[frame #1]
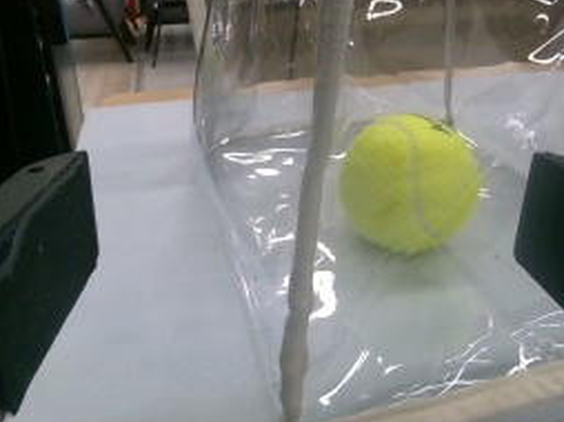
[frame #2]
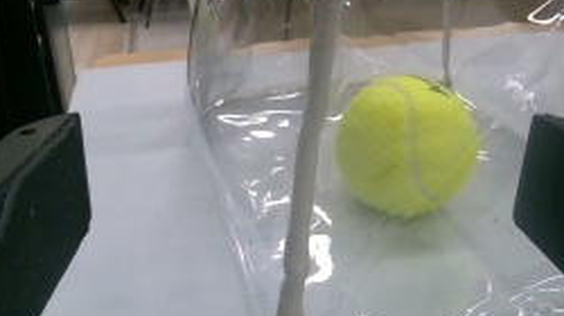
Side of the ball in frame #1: right.
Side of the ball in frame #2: right.
